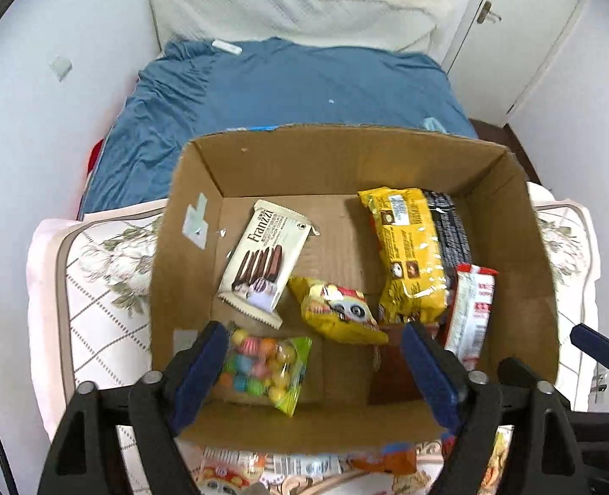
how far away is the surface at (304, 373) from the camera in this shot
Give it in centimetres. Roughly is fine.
It's roughly 22 centimetres from the lens.

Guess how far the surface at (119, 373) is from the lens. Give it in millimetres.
210 millimetres, roughly.

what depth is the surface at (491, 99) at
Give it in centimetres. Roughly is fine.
I'd estimate 136 centimetres.

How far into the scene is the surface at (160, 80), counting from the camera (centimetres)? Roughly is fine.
About 80 centimetres.

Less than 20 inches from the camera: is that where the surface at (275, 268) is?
yep

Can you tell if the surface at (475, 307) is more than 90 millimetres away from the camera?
yep

